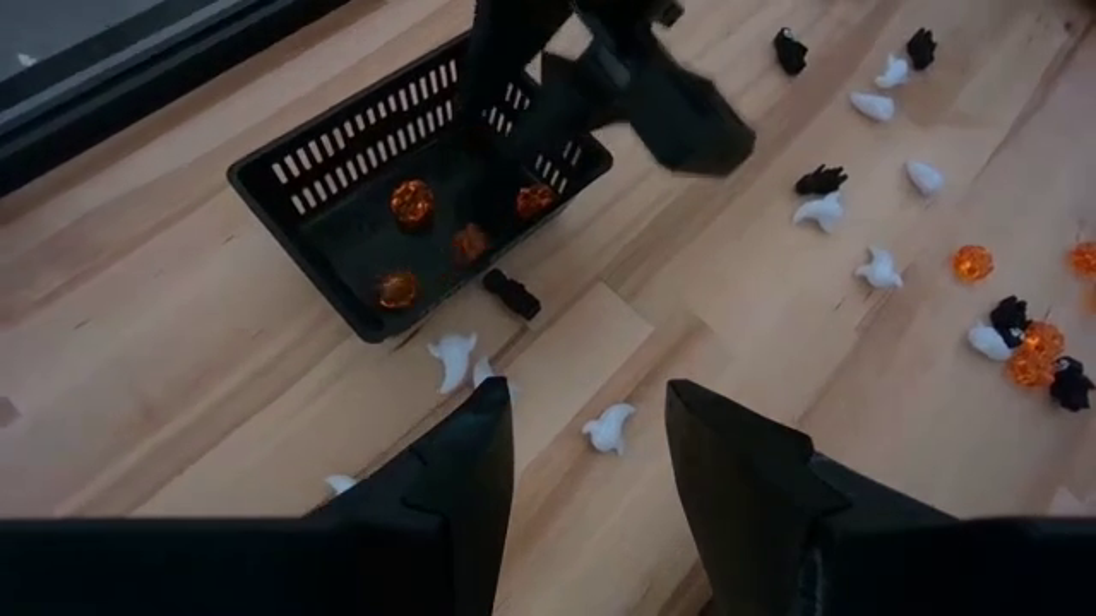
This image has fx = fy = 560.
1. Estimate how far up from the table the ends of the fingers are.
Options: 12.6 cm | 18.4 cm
18.4 cm
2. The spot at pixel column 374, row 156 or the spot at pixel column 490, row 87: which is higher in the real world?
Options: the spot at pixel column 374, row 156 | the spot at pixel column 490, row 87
the spot at pixel column 490, row 87
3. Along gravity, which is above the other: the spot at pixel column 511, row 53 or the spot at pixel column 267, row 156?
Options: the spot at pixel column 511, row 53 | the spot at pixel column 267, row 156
the spot at pixel column 511, row 53
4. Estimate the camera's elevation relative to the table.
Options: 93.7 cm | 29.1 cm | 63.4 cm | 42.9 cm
29.1 cm
